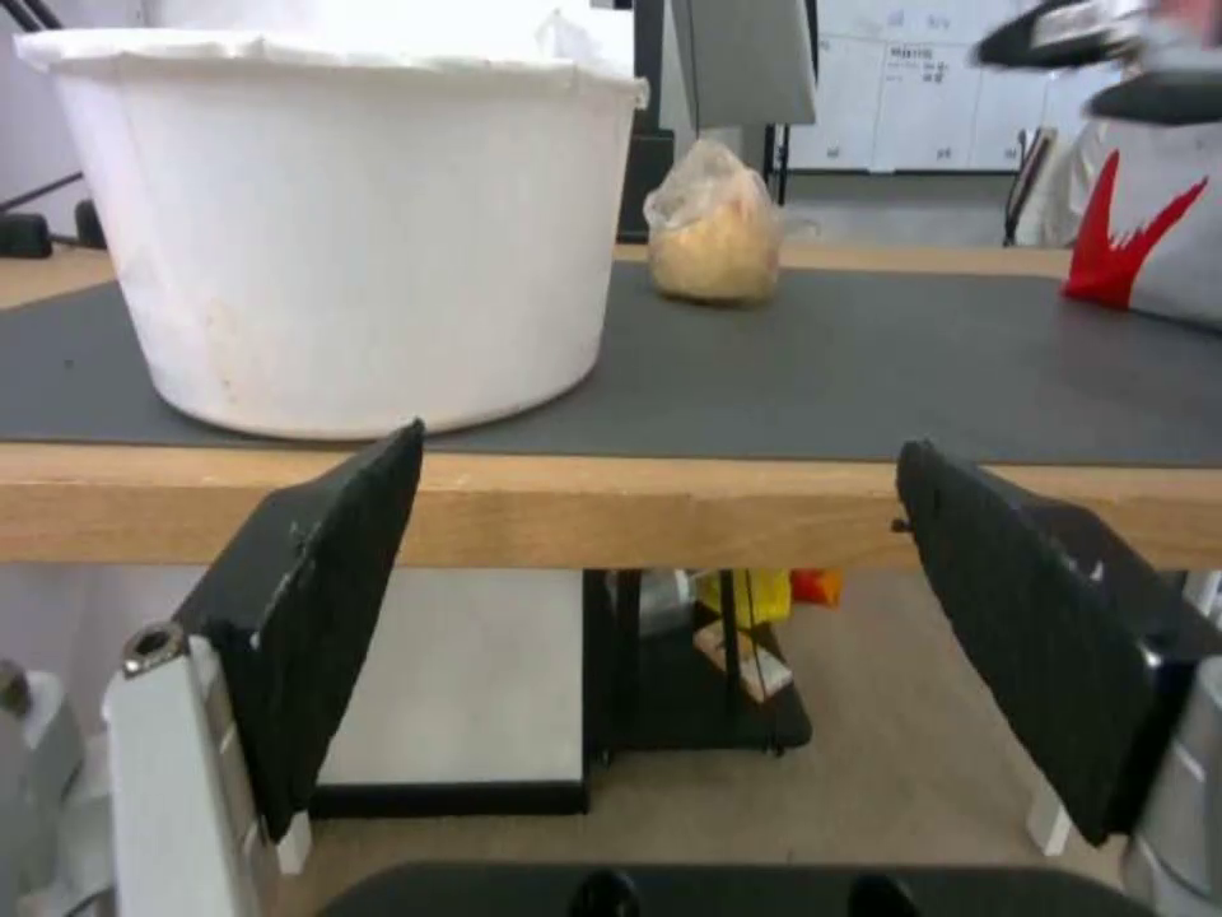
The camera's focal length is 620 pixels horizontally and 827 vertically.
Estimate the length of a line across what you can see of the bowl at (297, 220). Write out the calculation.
Actual size ≈ 17.6 cm
Edge pixels: (101, 220), (616, 220)
Size in pixels = 616 - 101 = 515 px
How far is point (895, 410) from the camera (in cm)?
26.6
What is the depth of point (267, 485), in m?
0.193
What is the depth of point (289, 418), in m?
0.204
